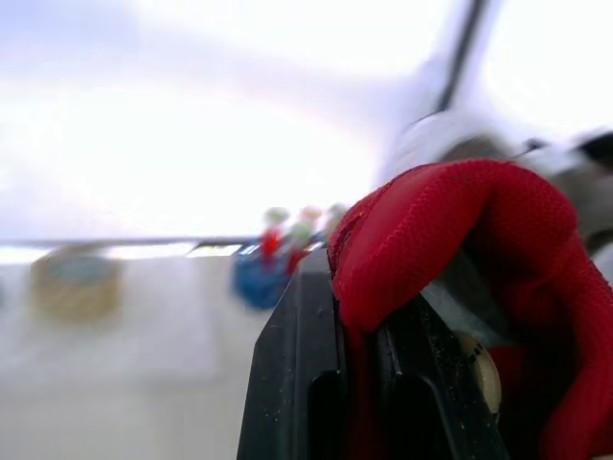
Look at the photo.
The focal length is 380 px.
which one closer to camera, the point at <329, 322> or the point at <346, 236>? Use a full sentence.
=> Of the point at <346, 236> and the point at <329, 322>, the one nearer the lens is the point at <329, 322>.
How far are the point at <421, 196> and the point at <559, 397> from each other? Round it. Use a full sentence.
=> distance from the point at <421, 196> to the point at <559, 397> is roughly 5 cm
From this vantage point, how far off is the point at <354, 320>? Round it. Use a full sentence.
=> Along the camera's viewing axis, the point at <354, 320> is 7 cm out.
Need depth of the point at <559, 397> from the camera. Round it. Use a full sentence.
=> The point at <559, 397> appears at a camera distance of 7 cm.
